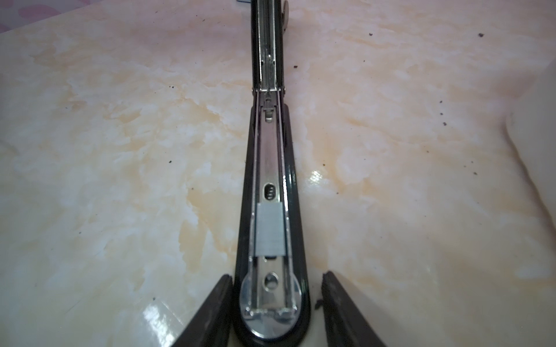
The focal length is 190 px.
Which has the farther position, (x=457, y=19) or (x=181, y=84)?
(x=457, y=19)

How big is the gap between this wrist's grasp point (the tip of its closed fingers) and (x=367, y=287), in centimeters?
4.7

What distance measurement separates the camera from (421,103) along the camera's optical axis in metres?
0.168

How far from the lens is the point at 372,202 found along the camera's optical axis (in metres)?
0.121

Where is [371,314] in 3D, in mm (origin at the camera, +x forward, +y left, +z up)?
(91, -44, -62)

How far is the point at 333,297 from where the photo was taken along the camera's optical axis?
0.250ft

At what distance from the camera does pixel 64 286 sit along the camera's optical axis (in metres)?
0.103

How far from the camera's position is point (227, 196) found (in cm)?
12.8

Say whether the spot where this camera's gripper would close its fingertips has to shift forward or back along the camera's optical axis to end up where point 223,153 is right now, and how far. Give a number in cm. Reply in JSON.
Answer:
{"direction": "forward", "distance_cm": 5.3}

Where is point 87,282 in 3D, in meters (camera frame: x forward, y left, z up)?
(0.104, 0.101, -0.054)

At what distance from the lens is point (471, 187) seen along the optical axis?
0.124 metres

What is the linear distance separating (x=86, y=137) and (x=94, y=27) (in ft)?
0.796

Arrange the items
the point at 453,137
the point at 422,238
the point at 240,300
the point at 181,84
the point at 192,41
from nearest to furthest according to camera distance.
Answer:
the point at 240,300 → the point at 422,238 → the point at 453,137 → the point at 181,84 → the point at 192,41

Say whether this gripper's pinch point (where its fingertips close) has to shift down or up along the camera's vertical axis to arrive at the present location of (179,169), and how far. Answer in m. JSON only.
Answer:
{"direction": "up", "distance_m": 0.053}

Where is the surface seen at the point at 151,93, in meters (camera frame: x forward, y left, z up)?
(0.194, 0.125, 0.075)

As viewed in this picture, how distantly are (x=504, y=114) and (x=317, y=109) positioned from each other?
0.491 feet

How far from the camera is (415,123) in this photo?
15.6cm

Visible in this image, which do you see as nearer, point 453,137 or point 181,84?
point 453,137

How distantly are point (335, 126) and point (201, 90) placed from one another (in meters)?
0.133

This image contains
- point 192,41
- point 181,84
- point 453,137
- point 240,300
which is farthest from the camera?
point 192,41

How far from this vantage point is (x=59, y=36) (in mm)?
276

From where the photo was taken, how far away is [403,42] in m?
0.227

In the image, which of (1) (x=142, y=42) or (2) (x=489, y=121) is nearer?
(2) (x=489, y=121)

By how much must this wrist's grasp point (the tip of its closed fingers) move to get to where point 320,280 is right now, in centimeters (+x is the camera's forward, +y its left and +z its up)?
(0.5, -2.4, -0.1)

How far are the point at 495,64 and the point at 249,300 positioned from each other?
0.300 m

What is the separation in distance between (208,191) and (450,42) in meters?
0.302

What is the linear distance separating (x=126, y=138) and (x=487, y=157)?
274 millimetres
